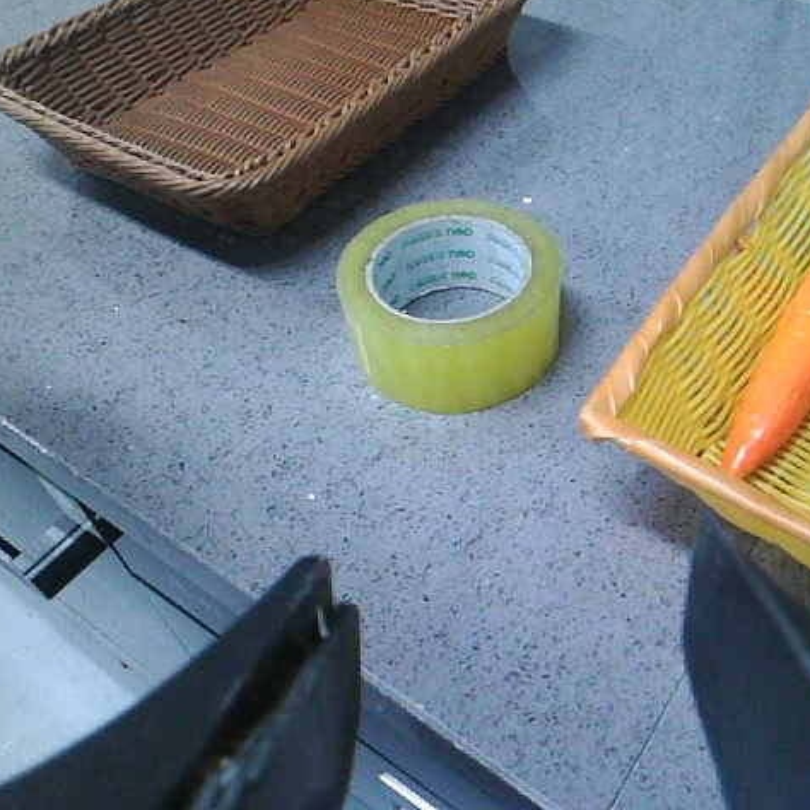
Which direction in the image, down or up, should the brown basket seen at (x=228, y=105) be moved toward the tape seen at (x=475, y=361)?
Down
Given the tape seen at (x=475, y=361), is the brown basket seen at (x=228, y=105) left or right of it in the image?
Left
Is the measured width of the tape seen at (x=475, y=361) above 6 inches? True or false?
False
